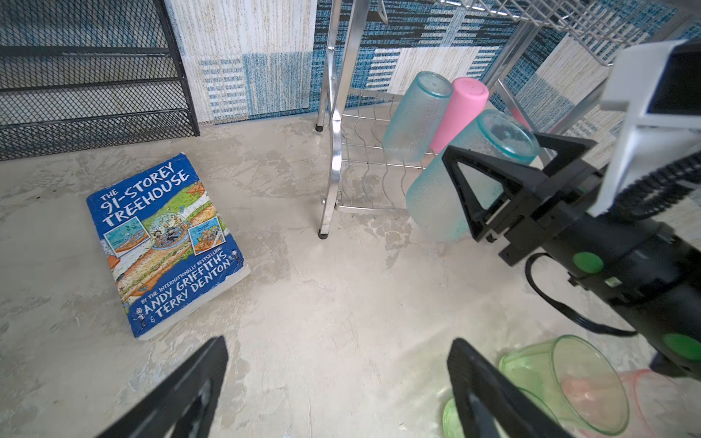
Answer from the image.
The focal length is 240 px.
**Give the straight-line distance between the pink cup at (471,93) and the tool tip. Use centimeters.**
42cm

**If you want to line up with the book, is it a left or a right move?**
left

**Along the gripper's pointing direction, how far is the fingertip plane from the book (centimeters)?**
19cm

